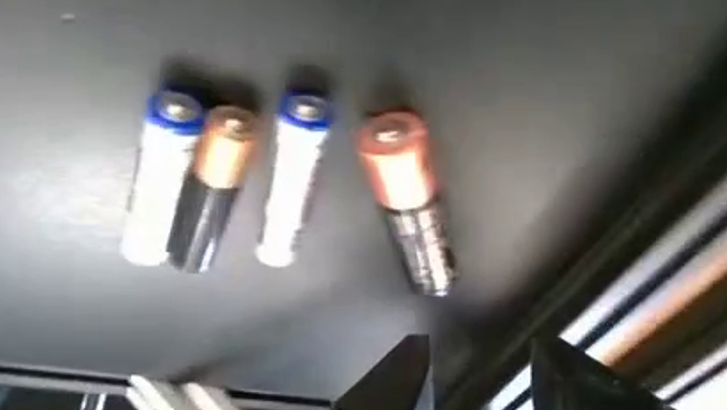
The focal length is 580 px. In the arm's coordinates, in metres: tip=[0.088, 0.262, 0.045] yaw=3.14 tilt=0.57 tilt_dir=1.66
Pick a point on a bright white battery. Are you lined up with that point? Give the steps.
Bright white battery: pixel (172, 123)
Spot straight below the gripper: (453, 187)
Gap right in the picture ~ -0.052 m
Gap up in the picture ~ 0.032 m
Picture right, in the arm's axes = (cos(yaw), sin(yaw)) = (cos(3.14), sin(3.14)) = (-1.000, 0.002)
Picture up, in the arm's axes = (-sin(yaw), cos(yaw)) = (-0.002, -1.000)
Move = gap right * picture right + gap up * picture up = -0.052 * (-1.000, 0.002) + 0.032 * (-0.002, -1.000) = (0.052, -0.032) m
Goal = tip + move = (0.088, 0.262) + (0.052, -0.032) = (0.140, 0.230) m
Distance to move = sqrt(0.052**2 + (-0.032)**2) = 0.061 m
Lined up (within 0.02 m)? 0.061 >= 0.02, so no
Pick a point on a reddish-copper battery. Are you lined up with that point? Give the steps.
Reddish-copper battery: pixel (392, 134)
Spot straight below the gripper: (453, 187)
Gap right in the picture ~ -0.014 m
Gap up in the picture ~ 0.020 m
Picture right, in the arm's axes = (cos(yaw), sin(yaw)) = (cos(3.14), sin(3.14)) = (-1.000, 0.002)
Picture up, in the arm's axes = (-sin(yaw), cos(yaw)) = (-0.002, -1.000)
Move = gap right * picture right + gap up * picture up = -0.014 * (-1.000, 0.002) + 0.020 * (-0.002, -1.000) = (0.014, -0.020) m
Goal = tip + move = (0.088, 0.262) + (0.014, -0.020) = (0.102, 0.242) m
Distance to move = sqrt(0.014**2 + (-0.020)**2) = 0.024 m
Lined up (within 0.02 m)? 0.024 >= 0.02, so no
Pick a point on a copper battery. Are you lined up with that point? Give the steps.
Copper battery: pixel (224, 149)
Spot straight below the gripper: (453, 187)
Gap right in the picture ~ -0.045 m
Gap up in the picture ~ 0.026 m
Picture right, in the arm's axes = (cos(yaw), sin(yaw)) = (cos(3.14), sin(3.14)) = (-1.000, 0.002)
Picture up, in the arm's axes = (-sin(yaw), cos(yaw)) = (-0.002, -1.000)
Move = gap right * picture right + gap up * picture up = -0.045 * (-1.000, 0.002) + 0.026 * (-0.002, -1.000) = (0.045, -0.026) m
Goal = tip + move = (0.088, 0.262) + (0.045, -0.026) = (0.133, 0.236) m
Distance to move = sqrt(0.045**2 + (-0.026)**2) = 0.052 m
Lined up (within 0.02 m)? 0.052 >= 0.02, so no
